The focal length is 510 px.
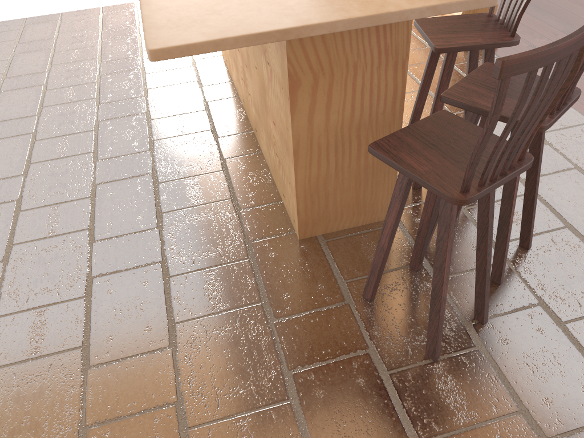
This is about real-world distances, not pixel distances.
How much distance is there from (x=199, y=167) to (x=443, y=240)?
189cm

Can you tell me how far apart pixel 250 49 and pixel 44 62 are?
9.00ft

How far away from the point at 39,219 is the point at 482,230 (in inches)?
95.0

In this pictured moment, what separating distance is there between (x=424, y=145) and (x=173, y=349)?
53.5 inches

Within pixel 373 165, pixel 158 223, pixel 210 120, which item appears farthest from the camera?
pixel 210 120

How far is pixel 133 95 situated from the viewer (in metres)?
4.05

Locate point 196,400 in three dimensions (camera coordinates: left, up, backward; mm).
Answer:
(382, -724, -2023)

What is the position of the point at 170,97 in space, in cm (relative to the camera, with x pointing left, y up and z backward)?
(96, 96, -399)

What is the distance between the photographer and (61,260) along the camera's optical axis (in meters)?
2.67

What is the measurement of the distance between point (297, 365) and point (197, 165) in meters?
1.63

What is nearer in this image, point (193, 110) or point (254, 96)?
point (254, 96)

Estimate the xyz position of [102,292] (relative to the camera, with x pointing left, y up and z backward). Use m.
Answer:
(0.93, -0.36, -2.48)

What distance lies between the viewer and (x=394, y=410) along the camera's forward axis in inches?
76.4

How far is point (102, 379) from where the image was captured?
6.95 feet

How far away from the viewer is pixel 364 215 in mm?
2699

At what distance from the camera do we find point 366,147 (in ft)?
7.92

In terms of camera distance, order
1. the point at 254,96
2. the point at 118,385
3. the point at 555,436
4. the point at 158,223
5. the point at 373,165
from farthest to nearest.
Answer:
the point at 254,96 → the point at 158,223 → the point at 373,165 → the point at 118,385 → the point at 555,436

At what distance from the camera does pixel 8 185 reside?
3.22 m

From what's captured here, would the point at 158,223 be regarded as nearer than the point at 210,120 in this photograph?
Yes

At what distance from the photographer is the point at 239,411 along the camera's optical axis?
1.98 meters

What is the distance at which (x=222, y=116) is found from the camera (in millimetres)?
3716

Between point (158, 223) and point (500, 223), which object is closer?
point (500, 223)

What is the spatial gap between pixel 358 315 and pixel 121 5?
197 inches
